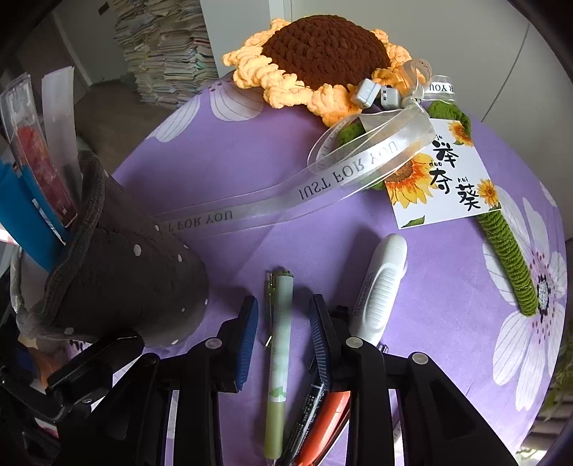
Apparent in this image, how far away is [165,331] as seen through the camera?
0.091m

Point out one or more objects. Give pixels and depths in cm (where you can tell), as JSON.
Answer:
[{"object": "paper tag", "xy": [441, 176], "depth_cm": 12.4}, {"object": "pale green pen", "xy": [279, 358], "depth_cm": 11.1}, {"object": "ribbon", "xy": [287, 194], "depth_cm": 14.7}, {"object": "white correction tape", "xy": [380, 287], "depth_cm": 10.5}, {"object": "green stem", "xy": [509, 247]}, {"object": "pen holder", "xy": [118, 280]}]

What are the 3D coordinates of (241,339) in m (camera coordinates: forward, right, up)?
(0.083, -0.018, -0.038)

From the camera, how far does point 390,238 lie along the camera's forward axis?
0.115m

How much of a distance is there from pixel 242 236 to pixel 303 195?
48 millimetres

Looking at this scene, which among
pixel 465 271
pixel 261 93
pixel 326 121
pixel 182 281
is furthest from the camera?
pixel 261 93

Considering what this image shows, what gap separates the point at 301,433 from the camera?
0.093 m

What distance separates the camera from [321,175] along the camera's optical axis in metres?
0.127

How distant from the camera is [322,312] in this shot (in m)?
0.099

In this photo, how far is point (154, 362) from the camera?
6.5 cm

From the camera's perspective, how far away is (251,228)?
5.68 inches

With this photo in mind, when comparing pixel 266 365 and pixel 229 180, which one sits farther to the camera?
pixel 229 180

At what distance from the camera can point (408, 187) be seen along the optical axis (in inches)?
4.90

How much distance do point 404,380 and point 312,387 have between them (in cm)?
5.8

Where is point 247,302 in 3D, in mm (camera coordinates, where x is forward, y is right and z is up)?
(112, -20, -30)

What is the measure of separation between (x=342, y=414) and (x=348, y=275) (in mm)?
85

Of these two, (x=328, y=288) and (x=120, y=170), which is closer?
(x=328, y=288)
